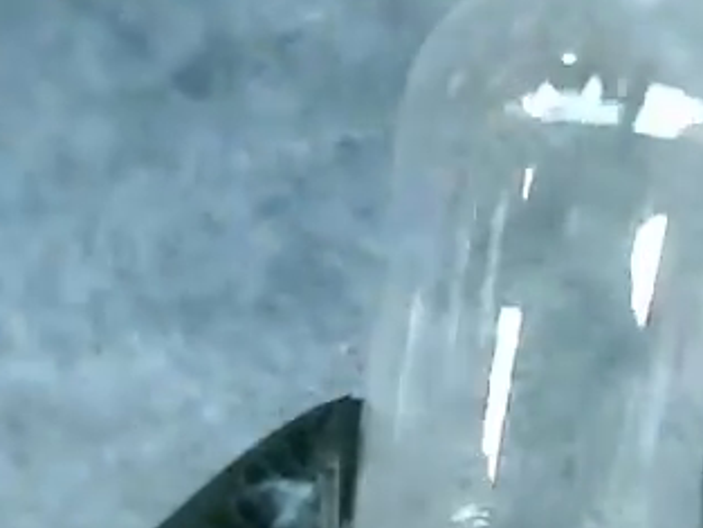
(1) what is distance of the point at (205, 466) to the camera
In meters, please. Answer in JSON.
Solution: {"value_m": 0.142}
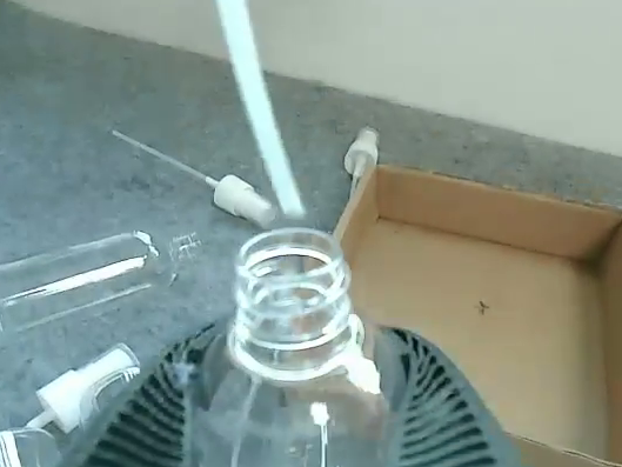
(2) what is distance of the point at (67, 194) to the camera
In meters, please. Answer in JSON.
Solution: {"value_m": 0.368}
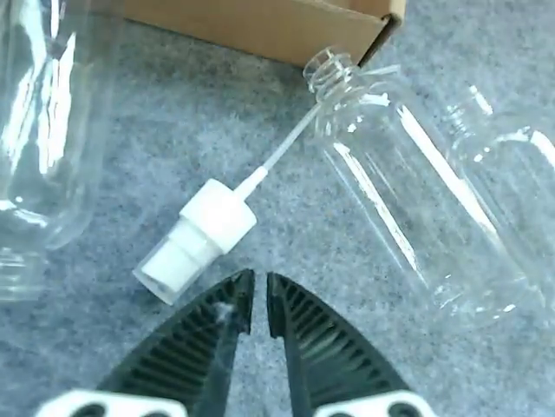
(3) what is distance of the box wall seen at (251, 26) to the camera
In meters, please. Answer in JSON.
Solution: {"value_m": 0.147}
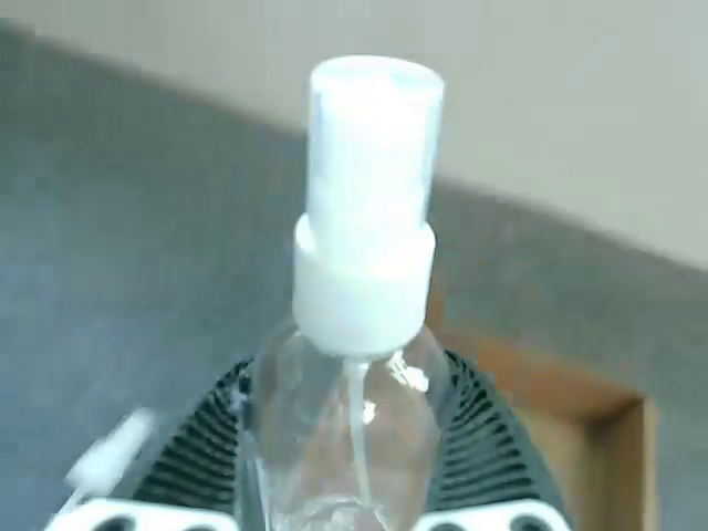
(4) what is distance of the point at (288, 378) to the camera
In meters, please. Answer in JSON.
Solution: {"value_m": 0.103}
